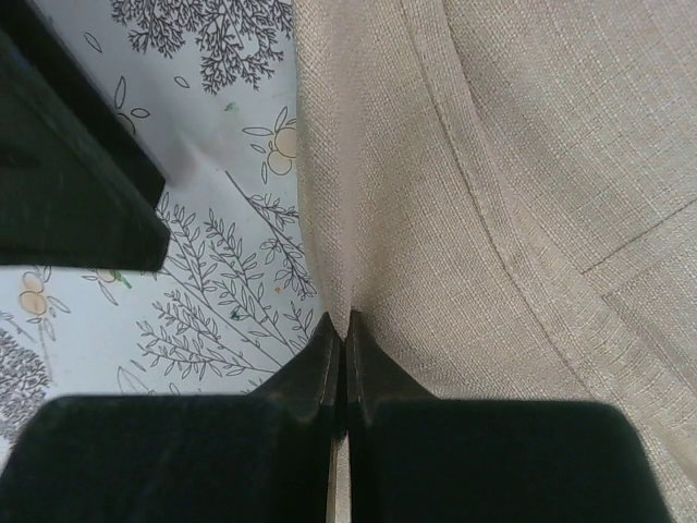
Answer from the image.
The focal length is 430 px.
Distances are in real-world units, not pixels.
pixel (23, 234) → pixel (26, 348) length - 133 millimetres.
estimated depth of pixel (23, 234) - 91 millimetres.
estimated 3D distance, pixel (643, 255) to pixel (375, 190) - 89 millimetres.
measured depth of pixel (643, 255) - 137 millimetres.
